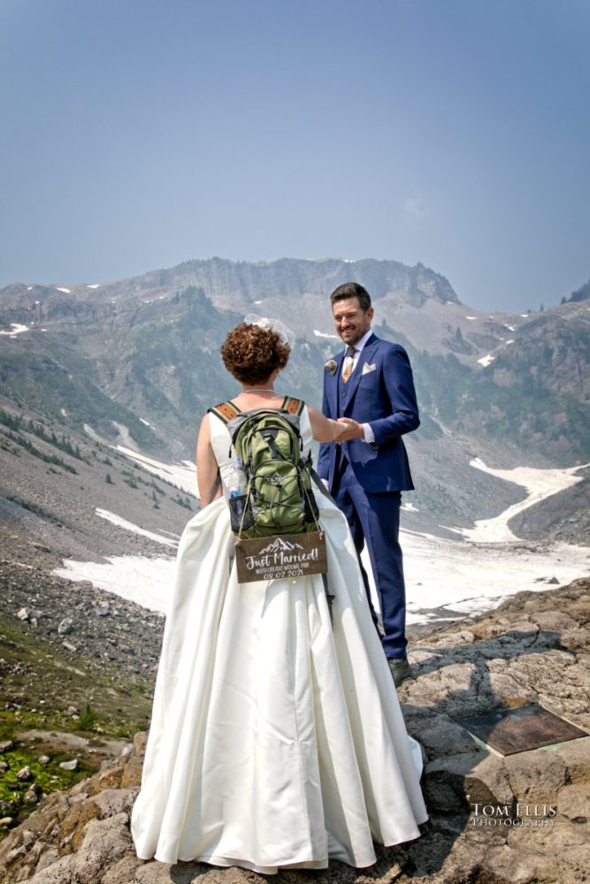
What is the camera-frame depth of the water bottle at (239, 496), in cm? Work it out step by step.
Edge pixels: (238, 457), (238, 535)
Physical span parallel to the image plane ≈ 39.9 cm
Span in pixels = 535 - 457 = 78 px
Focal length ≈ 570 px
Depth = focal length * physical span / span in pixels = 570 * 39.9 / 78 = 291.6 cm
